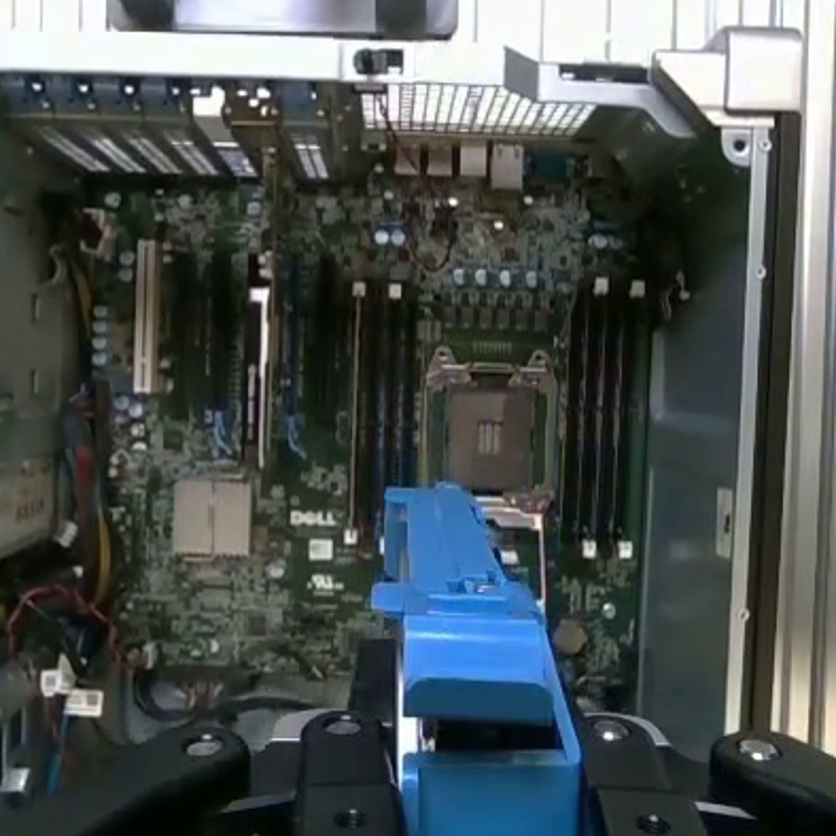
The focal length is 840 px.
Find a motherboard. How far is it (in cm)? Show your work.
Position in the image: (302, 351)
Edge pixels: (111, 421), (639, 442)
Apparent span = √((639 − 111)² + (442 − 421)²) = 528 px
Physical span ≈ 30.7 cm
Depth = focal length × physical span / apparent span = 840 × 30.7 / 528 = 48.8 cm
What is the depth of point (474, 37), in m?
0.50
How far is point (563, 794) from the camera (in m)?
0.10
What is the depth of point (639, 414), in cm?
49.2
